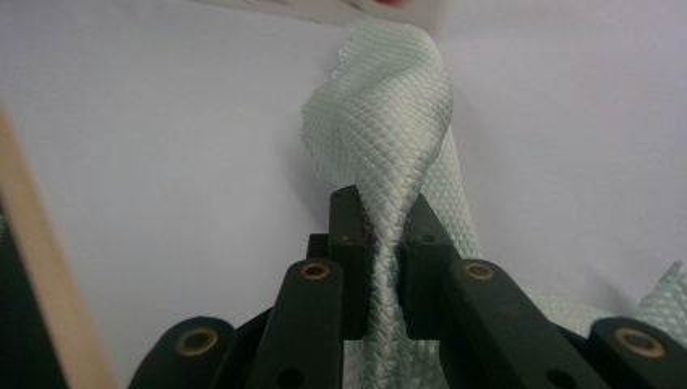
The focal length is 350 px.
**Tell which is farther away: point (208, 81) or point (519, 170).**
Point (208, 81).

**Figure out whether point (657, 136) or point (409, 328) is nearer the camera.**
Point (409, 328).

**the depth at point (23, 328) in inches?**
Approx. 5.5 inches.

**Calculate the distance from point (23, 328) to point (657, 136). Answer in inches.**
Approx. 11.5 inches.

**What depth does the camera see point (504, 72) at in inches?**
Approx. 7.5 inches.

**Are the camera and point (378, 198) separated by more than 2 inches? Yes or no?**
Yes.

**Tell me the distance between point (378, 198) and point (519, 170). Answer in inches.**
Approx. 4.1 inches.

